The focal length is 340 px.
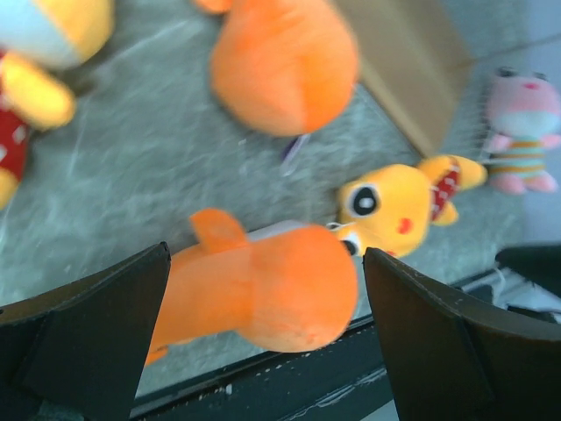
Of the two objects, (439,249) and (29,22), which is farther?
(439,249)

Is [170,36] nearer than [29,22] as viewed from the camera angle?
No

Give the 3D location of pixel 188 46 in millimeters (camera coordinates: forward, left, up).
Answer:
(290, 78, 141)

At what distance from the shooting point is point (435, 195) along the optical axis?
0.390m

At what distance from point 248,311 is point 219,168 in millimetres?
132

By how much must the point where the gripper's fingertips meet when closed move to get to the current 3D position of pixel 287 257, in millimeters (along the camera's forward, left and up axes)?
(108, -12, -16)

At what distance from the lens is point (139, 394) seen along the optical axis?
0.285 m

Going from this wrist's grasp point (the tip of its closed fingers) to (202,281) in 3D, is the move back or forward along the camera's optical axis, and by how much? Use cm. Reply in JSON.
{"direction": "forward", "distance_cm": 9.2}

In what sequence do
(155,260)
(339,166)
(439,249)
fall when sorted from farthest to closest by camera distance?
(439,249), (339,166), (155,260)

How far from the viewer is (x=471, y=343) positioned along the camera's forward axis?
6.6 cm

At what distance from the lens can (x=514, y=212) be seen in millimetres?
639

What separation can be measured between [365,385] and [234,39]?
0.413m

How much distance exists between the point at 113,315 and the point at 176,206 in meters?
0.199

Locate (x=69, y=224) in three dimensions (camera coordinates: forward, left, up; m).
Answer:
(0.251, 0.154, -0.009)

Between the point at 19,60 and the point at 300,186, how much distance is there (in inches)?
9.77

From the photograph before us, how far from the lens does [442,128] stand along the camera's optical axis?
1.552 feet

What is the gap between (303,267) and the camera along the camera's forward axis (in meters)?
0.258

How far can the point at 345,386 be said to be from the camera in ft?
1.352

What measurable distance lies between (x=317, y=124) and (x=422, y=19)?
11.20 inches

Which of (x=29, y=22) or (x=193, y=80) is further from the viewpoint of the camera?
(x=193, y=80)

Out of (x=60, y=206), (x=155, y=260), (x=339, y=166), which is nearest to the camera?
(x=155, y=260)

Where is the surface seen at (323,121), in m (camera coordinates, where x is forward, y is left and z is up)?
(0.278, -0.035, 0.074)

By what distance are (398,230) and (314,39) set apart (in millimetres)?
191

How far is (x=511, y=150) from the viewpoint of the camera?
524 mm

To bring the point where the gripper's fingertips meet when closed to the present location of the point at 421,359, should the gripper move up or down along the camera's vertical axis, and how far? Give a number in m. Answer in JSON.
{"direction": "down", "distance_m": 0.020}

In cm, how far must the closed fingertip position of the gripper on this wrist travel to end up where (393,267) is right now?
5.6

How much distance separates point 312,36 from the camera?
0.237 m
